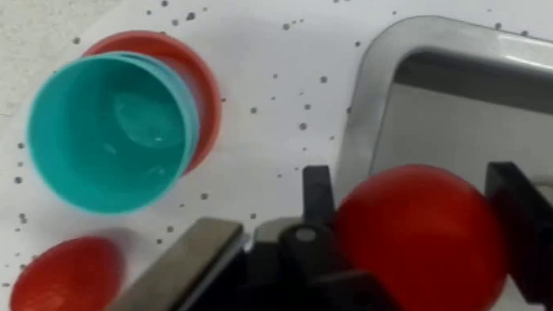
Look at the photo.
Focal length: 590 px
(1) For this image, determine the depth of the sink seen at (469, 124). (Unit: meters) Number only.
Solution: 0.318
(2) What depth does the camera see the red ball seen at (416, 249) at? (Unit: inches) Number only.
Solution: 5.7
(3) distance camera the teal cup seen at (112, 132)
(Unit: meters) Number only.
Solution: 0.235
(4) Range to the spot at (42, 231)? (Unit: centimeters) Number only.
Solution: 27.6
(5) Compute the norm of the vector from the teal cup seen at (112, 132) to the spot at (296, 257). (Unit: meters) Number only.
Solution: 0.139
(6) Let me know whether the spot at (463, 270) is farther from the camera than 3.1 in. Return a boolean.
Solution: True
